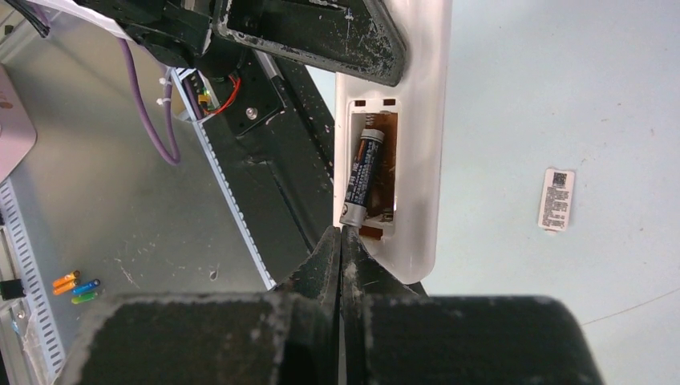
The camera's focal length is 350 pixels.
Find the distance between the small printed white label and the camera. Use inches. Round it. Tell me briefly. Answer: Somewhere near 12 in.
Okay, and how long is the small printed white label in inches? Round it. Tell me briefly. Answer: Looks like 2 in.
